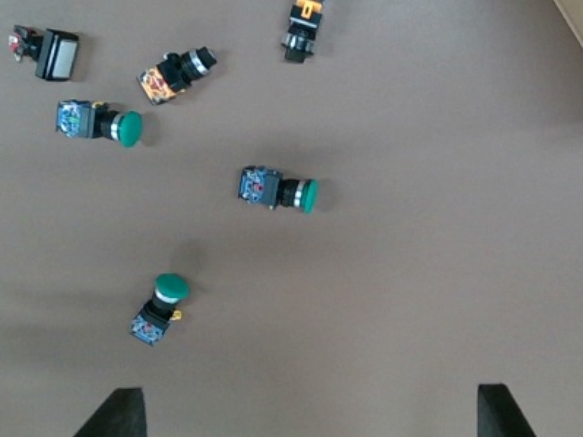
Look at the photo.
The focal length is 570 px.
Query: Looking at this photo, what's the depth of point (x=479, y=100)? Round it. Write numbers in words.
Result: Fifty-six centimetres.
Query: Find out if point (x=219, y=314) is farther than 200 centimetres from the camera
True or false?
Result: False.
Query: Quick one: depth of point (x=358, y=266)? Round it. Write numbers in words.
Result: Sixty-three centimetres.
